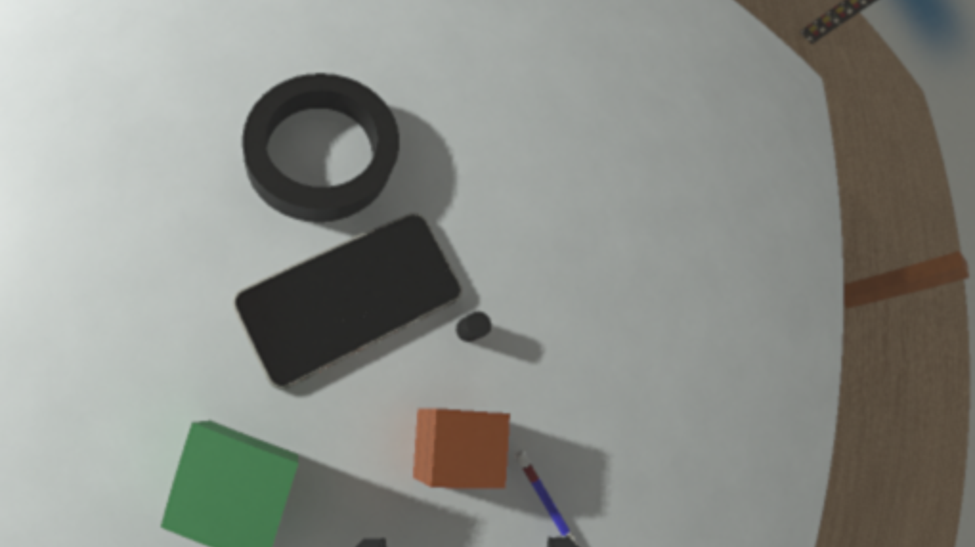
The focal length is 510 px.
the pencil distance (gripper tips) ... 21.8 centimetres.
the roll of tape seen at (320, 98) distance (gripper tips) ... 31.2 centimetres.
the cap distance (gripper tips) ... 19.9 centimetres.
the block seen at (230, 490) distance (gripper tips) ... 15.2 centimetres.
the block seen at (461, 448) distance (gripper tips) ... 15.0 centimetres.
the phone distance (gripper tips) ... 21.1 centimetres.
